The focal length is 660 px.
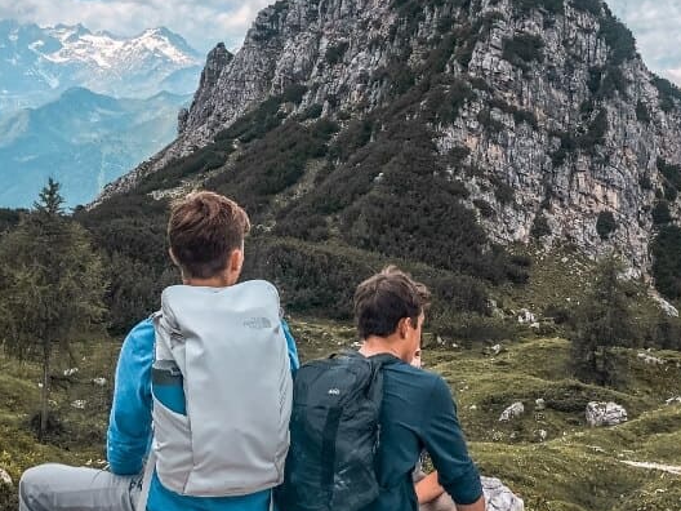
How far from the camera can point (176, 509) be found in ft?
17.0

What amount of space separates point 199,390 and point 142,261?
207 feet

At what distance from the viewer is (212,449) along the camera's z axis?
462 centimetres

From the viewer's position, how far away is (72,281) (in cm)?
2620

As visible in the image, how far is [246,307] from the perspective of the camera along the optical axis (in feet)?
15.6

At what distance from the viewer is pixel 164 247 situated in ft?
221

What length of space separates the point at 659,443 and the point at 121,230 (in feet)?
185

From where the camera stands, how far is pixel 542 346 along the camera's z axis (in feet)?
170

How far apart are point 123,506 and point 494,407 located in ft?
104

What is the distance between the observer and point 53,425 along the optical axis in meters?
26.2

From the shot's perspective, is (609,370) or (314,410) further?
(609,370)

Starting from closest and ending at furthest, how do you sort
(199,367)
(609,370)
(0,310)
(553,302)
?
(199,367) < (0,310) < (609,370) < (553,302)

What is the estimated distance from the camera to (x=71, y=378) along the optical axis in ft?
114

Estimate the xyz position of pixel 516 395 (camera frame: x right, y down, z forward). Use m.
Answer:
(9.21, 7.43, 35.69)

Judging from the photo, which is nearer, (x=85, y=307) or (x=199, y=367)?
(x=199, y=367)

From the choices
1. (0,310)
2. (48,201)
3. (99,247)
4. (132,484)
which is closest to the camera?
(132,484)

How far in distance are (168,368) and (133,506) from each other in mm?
1620

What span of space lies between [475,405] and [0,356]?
28.3 meters

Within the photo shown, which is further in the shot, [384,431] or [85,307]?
[85,307]

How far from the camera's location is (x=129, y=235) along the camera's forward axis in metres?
68.5

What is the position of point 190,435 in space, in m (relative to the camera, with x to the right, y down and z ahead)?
(-1.08, 1.30, 4.61)

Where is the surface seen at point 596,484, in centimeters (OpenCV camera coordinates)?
(875, 791, 2341)

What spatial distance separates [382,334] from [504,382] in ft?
111
